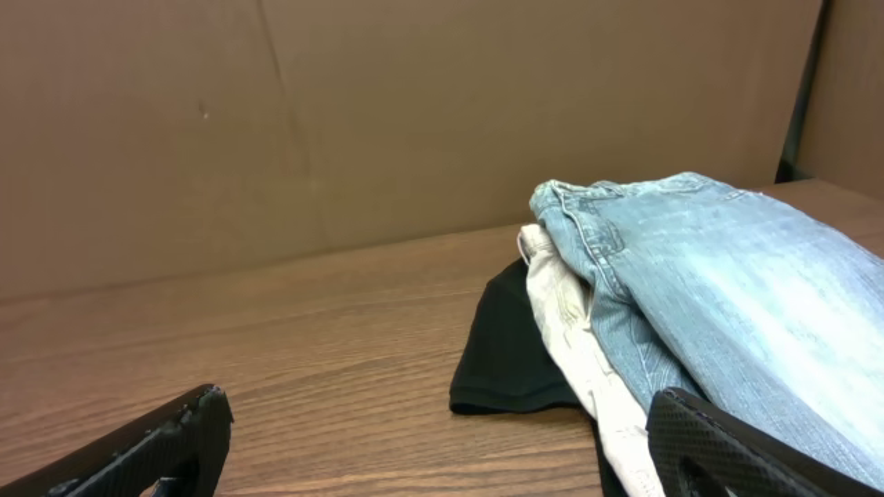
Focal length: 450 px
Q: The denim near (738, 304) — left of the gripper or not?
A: no
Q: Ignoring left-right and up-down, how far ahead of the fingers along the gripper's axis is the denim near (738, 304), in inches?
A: Roughly 8 inches ahead of the tips.
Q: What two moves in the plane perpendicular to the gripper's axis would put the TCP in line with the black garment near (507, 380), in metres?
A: It's 0.05 metres right and 0.17 metres down in the gripper's frame.
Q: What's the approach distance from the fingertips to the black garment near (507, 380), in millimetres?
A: The black garment near (507, 380): 205 millimetres.
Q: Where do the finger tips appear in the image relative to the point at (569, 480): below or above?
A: The finger tips appear above the point at (569, 480) in the image.
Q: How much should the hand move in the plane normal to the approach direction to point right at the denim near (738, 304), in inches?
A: The in-plane displacement from the gripper axis to the denim near (738, 304) amounts to 8 inches right and 4 inches down.
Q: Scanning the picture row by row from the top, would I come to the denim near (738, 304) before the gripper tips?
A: Yes.
